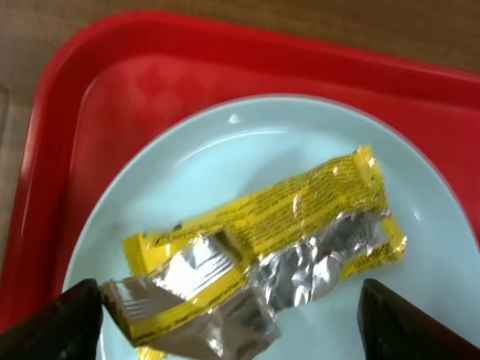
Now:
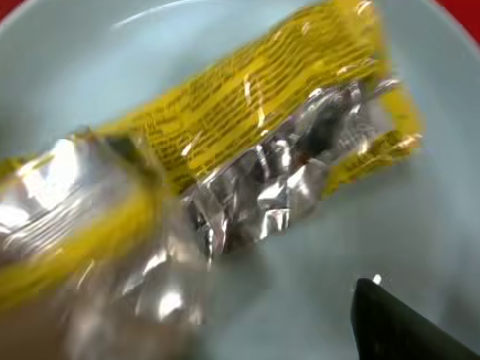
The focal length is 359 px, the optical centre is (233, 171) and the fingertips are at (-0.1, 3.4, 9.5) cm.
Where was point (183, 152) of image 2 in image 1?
[248, 241]
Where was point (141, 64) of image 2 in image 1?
[222, 176]
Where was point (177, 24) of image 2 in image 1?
[250, 149]
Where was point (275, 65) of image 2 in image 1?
[314, 194]
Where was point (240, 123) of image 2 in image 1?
[288, 227]
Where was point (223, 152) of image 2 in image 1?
[275, 245]
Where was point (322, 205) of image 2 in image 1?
[337, 288]
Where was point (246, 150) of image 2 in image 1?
[291, 246]
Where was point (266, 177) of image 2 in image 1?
[299, 263]
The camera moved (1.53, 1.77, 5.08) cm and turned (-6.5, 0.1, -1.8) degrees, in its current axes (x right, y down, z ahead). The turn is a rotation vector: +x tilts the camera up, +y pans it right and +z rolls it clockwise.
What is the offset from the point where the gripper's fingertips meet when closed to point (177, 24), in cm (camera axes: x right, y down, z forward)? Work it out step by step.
In image 1: (250, 149)
Lens distortion: small
With the camera's turn undone = (250, 149) rotated by (6.5, -0.1, 1.8) degrees = (251, 108)
Disparity in y = 108 - 24 = 84 px
Pixels from centre = 108 - 171 = -63 px
Depth = (focal length × move down - pixels from centre × move ahead) / disparity = (359 × 1.77 - (-63) × 5.08) / 84 = (635.43 - (-320.04)) / 84 = 955.47 / 84 = 11.4 cm
Right of the camera = (x - centre x) × depth / focal length = (177 - 233) × 11.4 / 359 = -1.8 cm
Down from the camera = (y - centre y) × depth / focal length = (24 - 171) × 11.4 / 359 = -4.7 cm
Offset = (right, down, depth) - fingertips = (-1.8, -4.7, 11.4) - (-0.1, 3.4, 9.5) = (-1.7, -8.1, 1.9) cm
Between the fingers? no
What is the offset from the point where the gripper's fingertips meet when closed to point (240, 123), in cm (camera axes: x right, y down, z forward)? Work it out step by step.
In image 1: (288, 227)
Lens distortion: small
With the camera's turn undone = (288, 227) rotated by (6.5, -0.1, 1.8) degrees = (286, 187)
Disparity in y = 187 - 123 = 64 px
Pixels from centre = 187 - 171 = 16 px
Depth = (focal length × move down - pixels from centre × move ahead) / disparity = (359 × 1.77 - 16 × 5.08) / 64 = (635.43 - 81.28) / 64 = 554.15 / 64 = 8.7 cm
Right of the camera = (x - centre x) × depth / focal length = (240 - 233) × 8.7 / 359 = 0.2 cm
Down from the camera = (y - centre y) × depth / focal length = (123 - 171) × 8.7 / 359 = -1.2 cm
Offset = (right, down, depth) - fingertips = (0.2, -1.2, 8.7) - (-0.1, 3.4, 9.5) = (0.3, -4.6, -0.8) cm
Between the fingers? no
